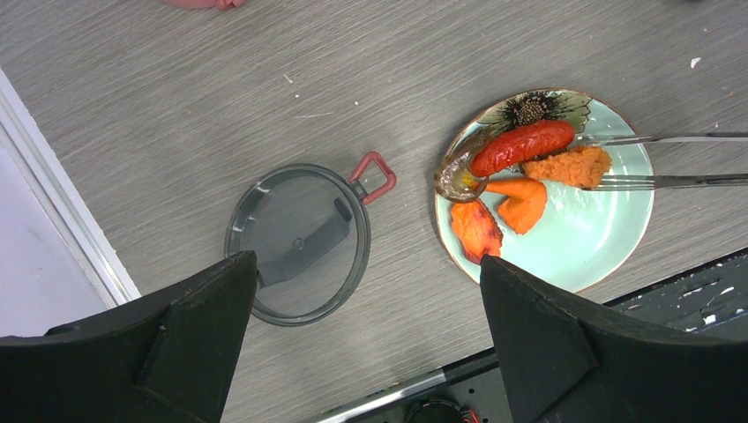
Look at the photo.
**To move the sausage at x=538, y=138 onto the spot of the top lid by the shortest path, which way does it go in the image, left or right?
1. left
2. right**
1. left

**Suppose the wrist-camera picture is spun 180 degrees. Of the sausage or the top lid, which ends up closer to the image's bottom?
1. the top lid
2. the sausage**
2. the sausage

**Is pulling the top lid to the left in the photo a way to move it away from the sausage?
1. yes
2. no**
1. yes

